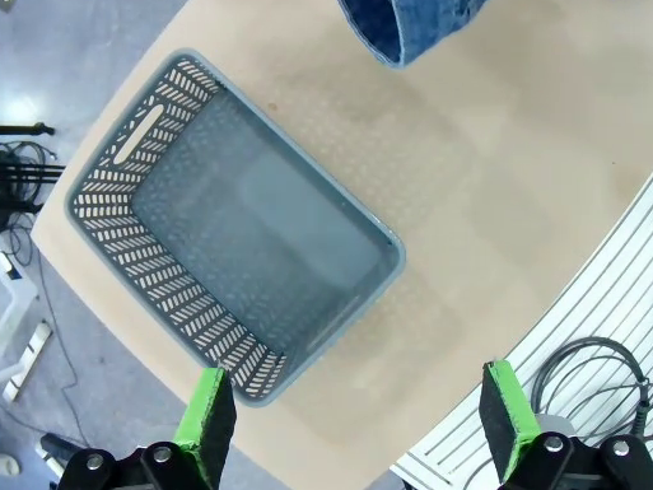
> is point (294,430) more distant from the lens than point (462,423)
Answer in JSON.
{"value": false}
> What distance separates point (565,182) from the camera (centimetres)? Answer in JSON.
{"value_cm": 49}
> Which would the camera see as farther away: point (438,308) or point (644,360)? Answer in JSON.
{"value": "point (644,360)"}
